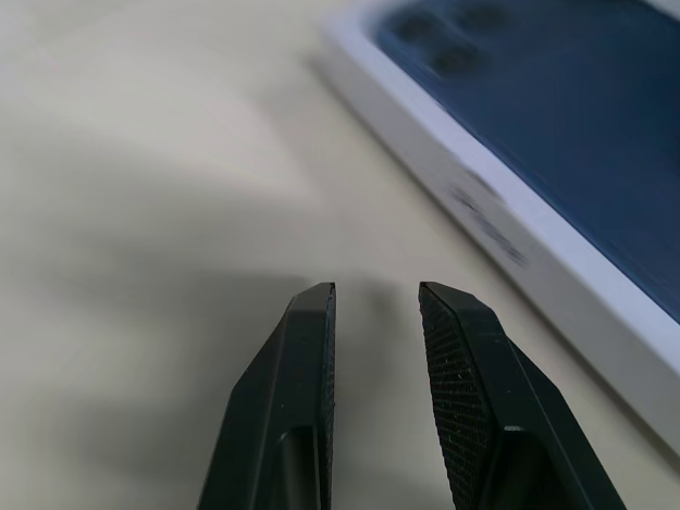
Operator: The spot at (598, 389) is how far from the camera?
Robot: Maybe 0.097 metres.
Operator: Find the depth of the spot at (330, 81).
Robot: I'd say 0.139 metres.
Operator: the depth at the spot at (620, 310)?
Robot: That's 0.080 metres.
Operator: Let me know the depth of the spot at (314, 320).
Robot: I'd say 0.075 metres.
